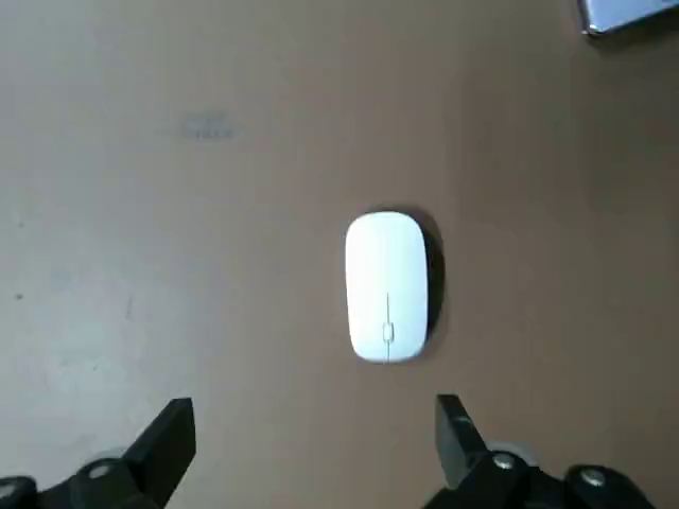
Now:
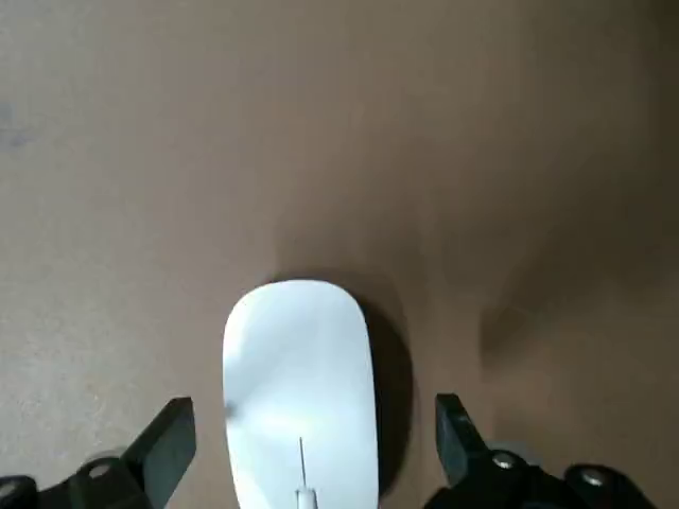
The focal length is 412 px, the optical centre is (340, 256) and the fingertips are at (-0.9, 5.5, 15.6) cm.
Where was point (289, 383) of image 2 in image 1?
[379, 267]
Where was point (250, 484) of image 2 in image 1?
[357, 323]
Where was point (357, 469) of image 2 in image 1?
[416, 315]
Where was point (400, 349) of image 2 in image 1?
[439, 255]
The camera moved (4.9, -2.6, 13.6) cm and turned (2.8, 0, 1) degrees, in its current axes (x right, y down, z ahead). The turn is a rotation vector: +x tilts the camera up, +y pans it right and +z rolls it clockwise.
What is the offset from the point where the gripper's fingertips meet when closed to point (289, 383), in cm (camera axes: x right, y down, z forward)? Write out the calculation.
Same point in image 1: (379, 267)
Lens distortion: small
Without the rotation = (379, 267) rotated by (-2.8, 0, -1) degrees = (379, 287)
Disparity in y = 287 - 383 = -96 px
Pixels from centre = 287 - 256 = 31 px
Depth = (focal length · move down - pixels from centre · move ahead) / disparity = (412 · (-2.6) - 31 · 13.6) / (-96) = (-1071.2 - 421.6) / (-96) = -1492.8 / (-96) = 15.5 cm
Right of the camera = (x - centre x) · depth / focal length = (289 - 340) · 15.5 / 412 = -1.9 cm
Down from the camera = (y - centre y) · depth / focal length = (383 - 256) · 15.5 / 412 = 4.8 cm
From the fingertips = (right, down, depth) - fingertips = (-1.9, 4.8, 15.5) - (-0.9, 5.5, 15.6) = (-1.0, -0.7, -0.1) cm
Between the fingers? yes
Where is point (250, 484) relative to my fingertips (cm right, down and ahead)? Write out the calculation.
Same point in image 1: (357, 323)
Lens distortion: small
Without the rotation = (357, 323) rotated by (-2.8, 0, -1) degrees = (359, 344)
Disparity in y = 344 - 484 = -140 px
Pixels from centre = 344 - 256 = 88 px
Depth = (focal length · move down - pixels from centre · move ahead) / disparity = (412 · (-2.6) - 88 · 13.6) / (-140) = (-1071.2 - 1196.8) / (-140) = -2268 / (-140) = 16.2 cm
Right of the camera = (x - centre x) · depth / focal length = (250 - 340) · 16.2 / 412 = -3.5 cm
Down from the camera = (y - centre y) · depth / focal length = (484 - 256) · 16.2 / 412 = 9.0 cm
From the fingertips = (right, down, depth) - fingertips = (-3.5, 9.0, 16.2) - (-0.9, 5.5, 15.6) = (-2.6, 3.5, 0.6) cm
Between the fingers? no
